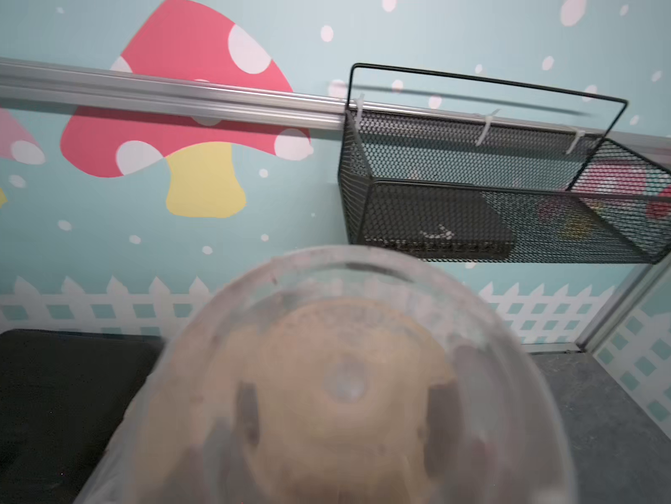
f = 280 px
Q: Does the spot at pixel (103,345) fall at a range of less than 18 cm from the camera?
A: no
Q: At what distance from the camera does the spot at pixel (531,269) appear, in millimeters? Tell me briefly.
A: The spot at pixel (531,269) has a depth from the camera of 559 mm.
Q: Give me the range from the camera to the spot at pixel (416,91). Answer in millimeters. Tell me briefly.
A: The distance from the camera to the spot at pixel (416,91) is 361 mm.
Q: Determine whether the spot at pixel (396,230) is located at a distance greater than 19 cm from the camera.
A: yes
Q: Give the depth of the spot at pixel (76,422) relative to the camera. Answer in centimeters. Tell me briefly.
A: The range from the camera to the spot at pixel (76,422) is 36.5 cm.
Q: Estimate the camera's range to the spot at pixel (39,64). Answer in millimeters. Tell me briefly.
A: Seen from the camera, the spot at pixel (39,64) lies at a depth of 273 mm.
